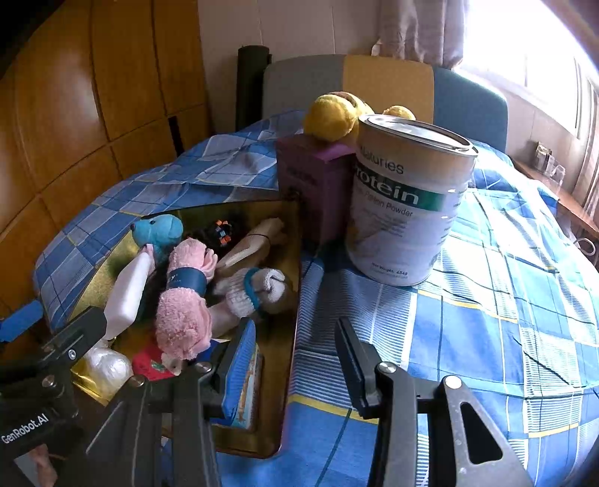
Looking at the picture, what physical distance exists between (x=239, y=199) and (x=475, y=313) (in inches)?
16.30

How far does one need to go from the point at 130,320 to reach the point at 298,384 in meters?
0.159

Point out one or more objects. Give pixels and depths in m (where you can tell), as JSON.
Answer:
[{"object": "gold tray", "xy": [290, 299], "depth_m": 0.190}, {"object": "yellow plush", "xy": [334, 116], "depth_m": 0.215}, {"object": "pink fluffy sock roll", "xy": [185, 299], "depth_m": 0.174}, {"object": "blue plush toy", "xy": [159, 228], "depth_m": 0.258}, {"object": "protein powder tin", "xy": [407, 198], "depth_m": 0.174}, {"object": "blue booklet", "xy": [245, 390]}]

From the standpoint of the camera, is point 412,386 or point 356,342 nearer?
point 412,386

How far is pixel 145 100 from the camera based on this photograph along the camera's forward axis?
2.376 ft

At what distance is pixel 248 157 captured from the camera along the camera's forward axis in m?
0.553

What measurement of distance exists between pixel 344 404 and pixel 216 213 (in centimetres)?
28.6

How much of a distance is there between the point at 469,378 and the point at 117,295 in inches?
14.30

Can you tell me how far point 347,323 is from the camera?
10.8 cm

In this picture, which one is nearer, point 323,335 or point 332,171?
point 323,335

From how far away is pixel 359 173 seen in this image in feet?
0.683

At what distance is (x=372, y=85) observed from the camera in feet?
2.223

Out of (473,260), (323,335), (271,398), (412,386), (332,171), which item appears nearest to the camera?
(412,386)

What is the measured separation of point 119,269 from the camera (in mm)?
275

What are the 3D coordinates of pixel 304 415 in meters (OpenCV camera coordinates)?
(0.008, 0.123, 0.156)

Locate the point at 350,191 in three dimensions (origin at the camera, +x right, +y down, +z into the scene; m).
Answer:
(0.068, -0.085, 0.265)

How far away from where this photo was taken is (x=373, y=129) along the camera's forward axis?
0.537 feet

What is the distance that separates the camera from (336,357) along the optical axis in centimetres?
18.7
